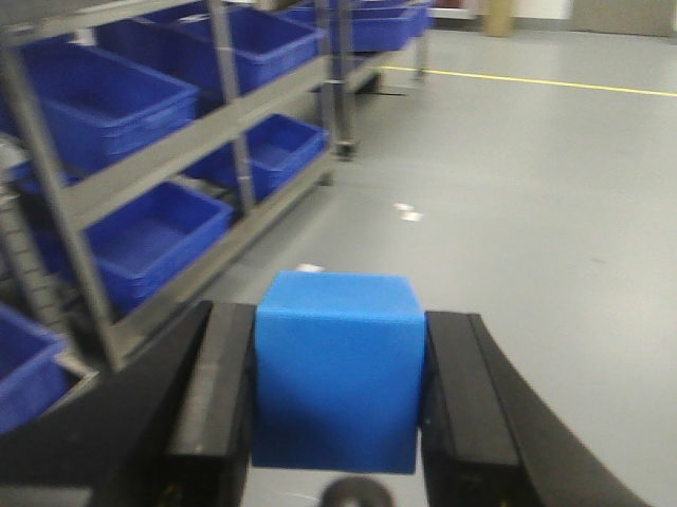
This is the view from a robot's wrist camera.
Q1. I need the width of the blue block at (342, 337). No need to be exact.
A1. 3 cm

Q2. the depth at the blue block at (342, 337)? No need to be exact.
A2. 10 cm

